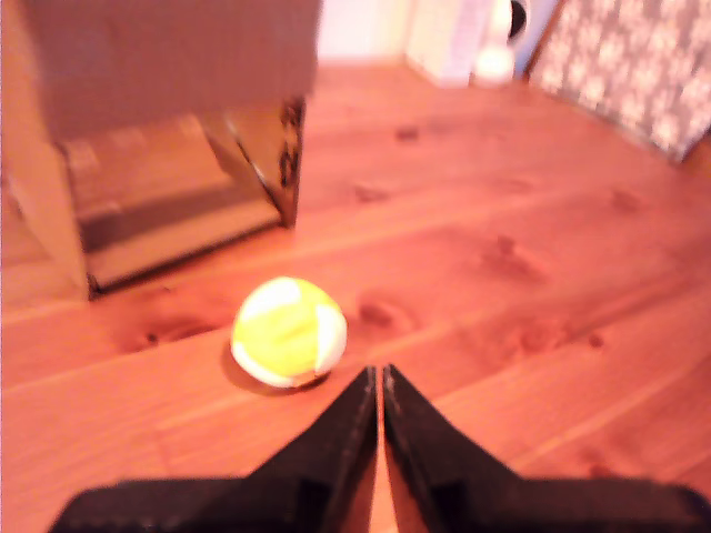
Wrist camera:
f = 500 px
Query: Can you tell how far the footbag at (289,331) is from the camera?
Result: Approx. 0.254 m
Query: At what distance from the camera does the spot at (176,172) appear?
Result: Approx. 0.349 m
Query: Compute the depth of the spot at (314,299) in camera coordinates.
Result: Approx. 0.267 m
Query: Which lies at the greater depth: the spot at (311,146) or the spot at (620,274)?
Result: The spot at (311,146)
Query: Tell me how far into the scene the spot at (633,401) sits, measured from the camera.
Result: Approx. 0.307 m
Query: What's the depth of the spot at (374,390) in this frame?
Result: Approx. 0.113 m
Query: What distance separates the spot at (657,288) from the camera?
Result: Approx. 0.402 m
